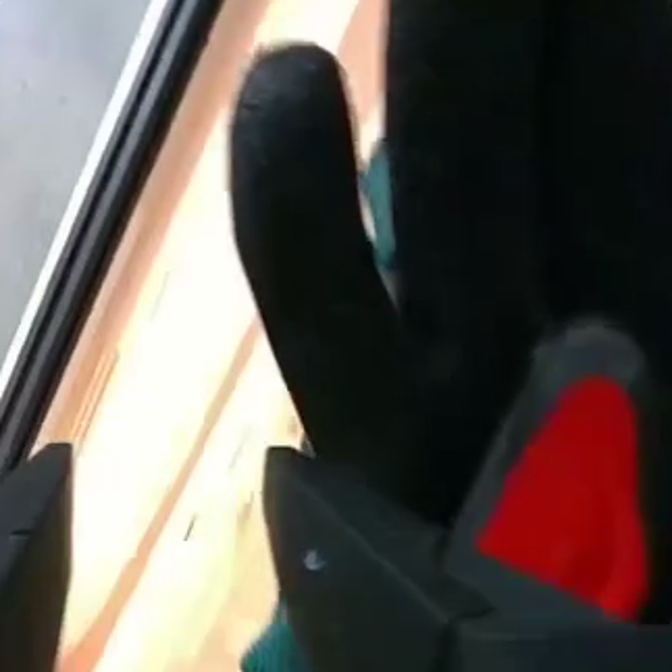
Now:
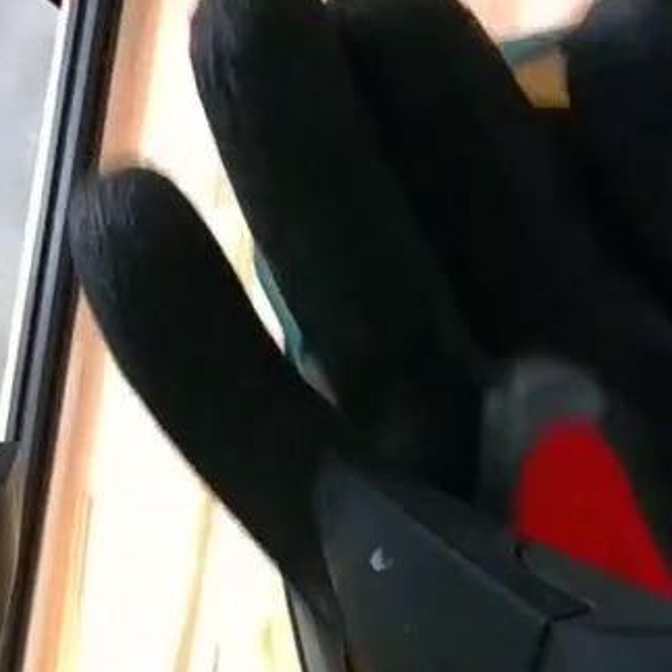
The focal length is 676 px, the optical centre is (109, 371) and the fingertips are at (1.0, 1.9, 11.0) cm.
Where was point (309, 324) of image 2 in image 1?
[404, 237]
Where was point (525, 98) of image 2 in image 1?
out of view
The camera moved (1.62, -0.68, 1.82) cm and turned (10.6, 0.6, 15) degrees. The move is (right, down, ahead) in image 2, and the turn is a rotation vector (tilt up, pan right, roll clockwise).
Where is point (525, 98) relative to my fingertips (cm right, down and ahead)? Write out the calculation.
Match in image 1: out of view, so can't triangulate
Estimated depth ≈ 10.3 cm
Right of the camera = (x - centre x) · depth / focal length = (525 - 109) · 10.3 / 676 = 6.3 cm
Down from the camera = (y - centre y) · depth / focal length = (98 - 371) · 10.3 / 676 = -4.2 cm
From the fingertips = (right, down, depth) - fingertips = (6.3, -4.2, 10.3) - (1.0, 1.9, 11.0) = (5.3, -6.1, -0.7) cm
Would closing now pinch that exact spot? no
